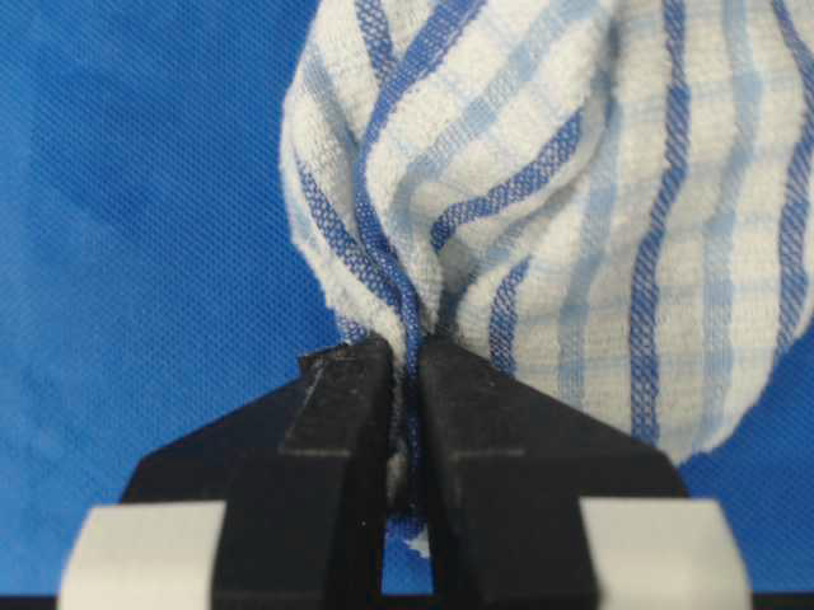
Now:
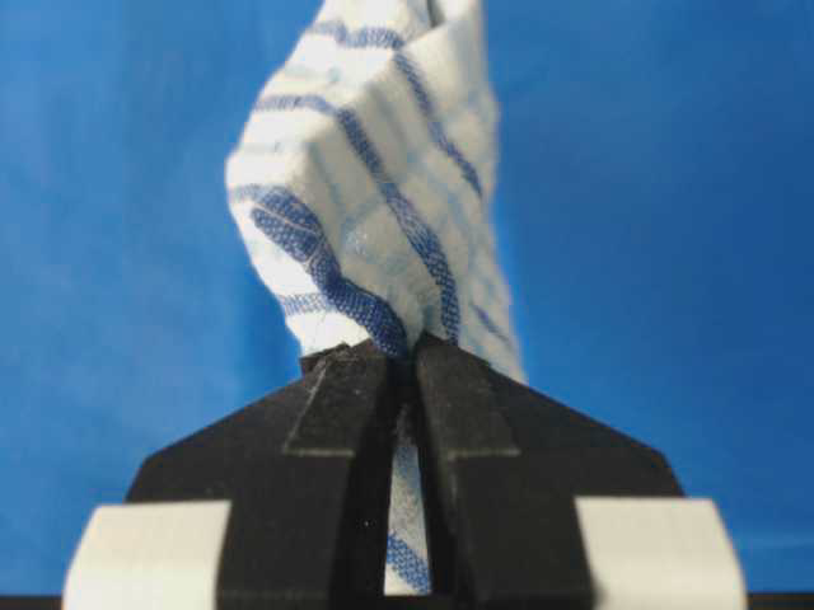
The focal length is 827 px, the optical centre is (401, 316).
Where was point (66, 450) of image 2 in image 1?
out of view
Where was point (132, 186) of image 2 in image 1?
out of view
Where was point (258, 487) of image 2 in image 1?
on the gripper
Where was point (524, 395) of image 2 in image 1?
on the gripper
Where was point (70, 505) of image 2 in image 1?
out of view
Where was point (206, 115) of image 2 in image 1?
out of view
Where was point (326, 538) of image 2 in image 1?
on the gripper
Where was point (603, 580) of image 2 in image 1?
on the gripper
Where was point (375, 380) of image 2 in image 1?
on the gripper
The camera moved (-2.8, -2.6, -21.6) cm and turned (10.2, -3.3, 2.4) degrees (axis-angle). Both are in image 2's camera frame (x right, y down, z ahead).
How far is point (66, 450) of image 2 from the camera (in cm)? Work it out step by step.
In image 1: out of view, so can't triangulate
Depth ≈ 36.8 cm
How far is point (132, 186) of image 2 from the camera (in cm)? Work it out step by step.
In image 1: out of view, so can't triangulate
Depth ≈ 36.7 cm
